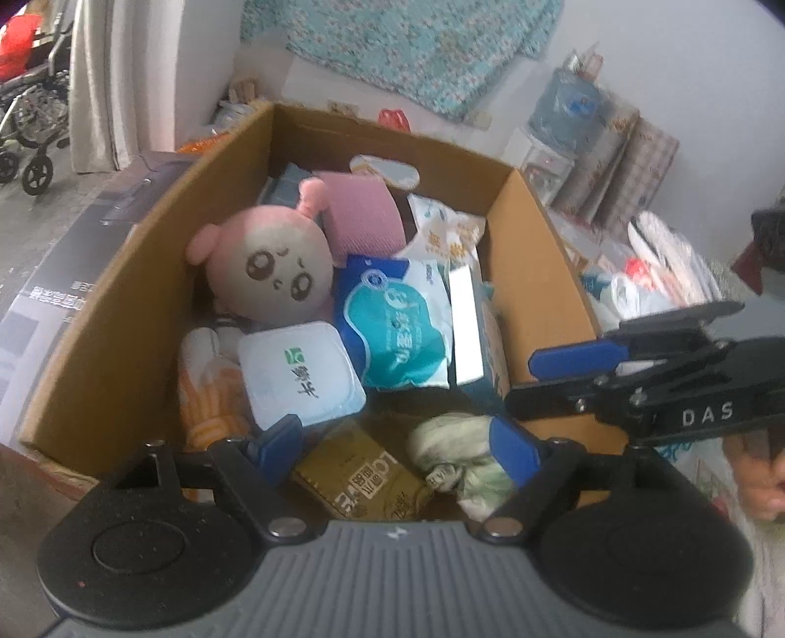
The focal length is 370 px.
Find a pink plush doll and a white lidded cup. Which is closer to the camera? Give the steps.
Pink plush doll: pixel (270, 263), depth ≈ 20.6 cm
White lidded cup: pixel (300, 376), depth ≈ 18.2 cm
Depths: 18.2 < 20.6
Closer: white lidded cup
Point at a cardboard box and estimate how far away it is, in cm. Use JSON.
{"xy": [535, 255], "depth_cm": 29.0}
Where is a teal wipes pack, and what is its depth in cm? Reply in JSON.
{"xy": [398, 327], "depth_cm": 23.5}
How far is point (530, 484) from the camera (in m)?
0.08
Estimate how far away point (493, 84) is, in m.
1.45
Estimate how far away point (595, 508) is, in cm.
6.2
